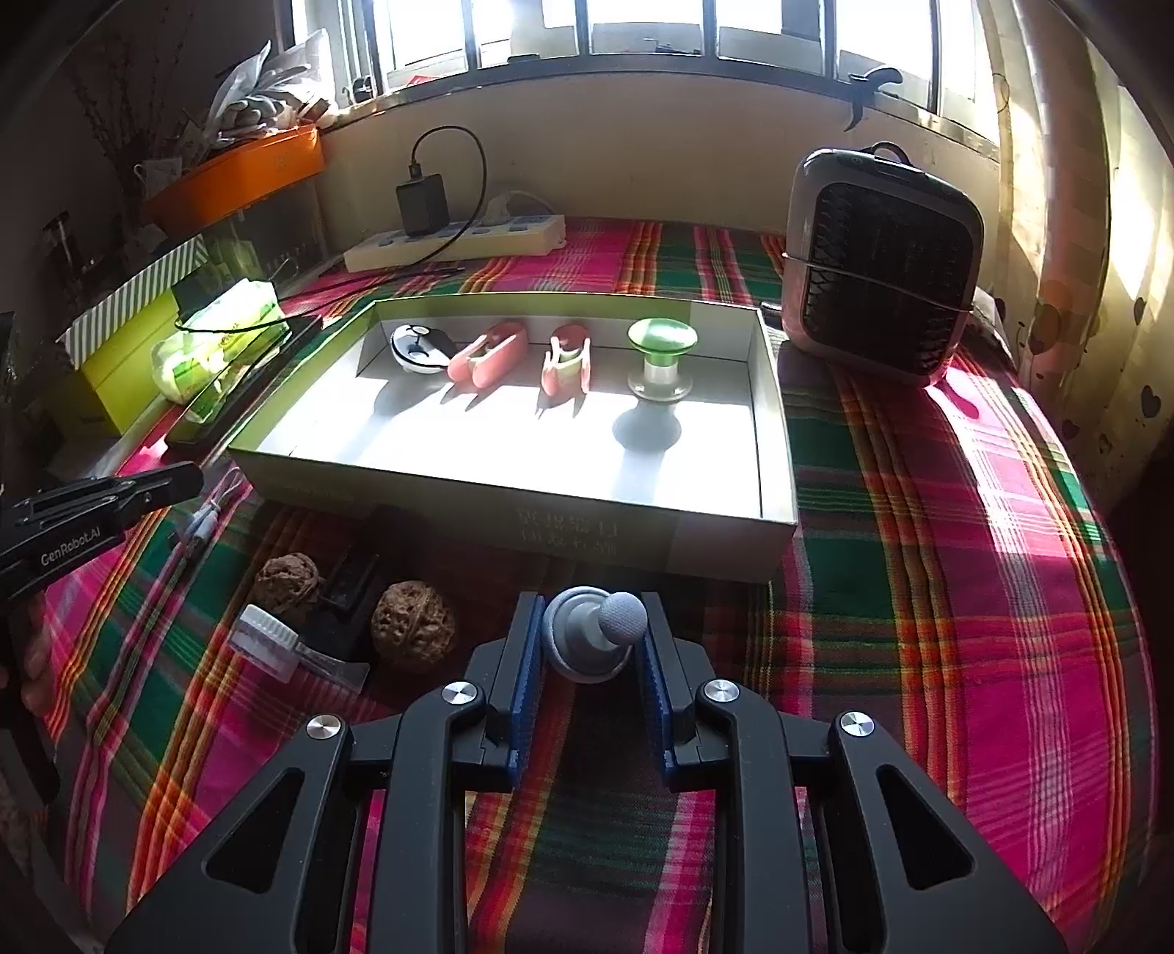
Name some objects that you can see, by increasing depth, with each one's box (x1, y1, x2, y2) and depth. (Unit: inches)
black portable heater: [782, 143, 983, 386]; 6.9 in
white shallow box: [230, 293, 797, 582]; 7.2 in
green spool: [628, 317, 699, 403]; 8.0 in
pink plastic clip: [542, 324, 591, 398]; 8.7 in
pink plastic clip: [448, 322, 528, 390]; 9.0 in
black and white object: [390, 324, 459, 374]; 9.4 in
white power strip: [344, 215, 566, 272]; 14.8 in
black power adapter: [396, 161, 451, 237]; 15.3 in

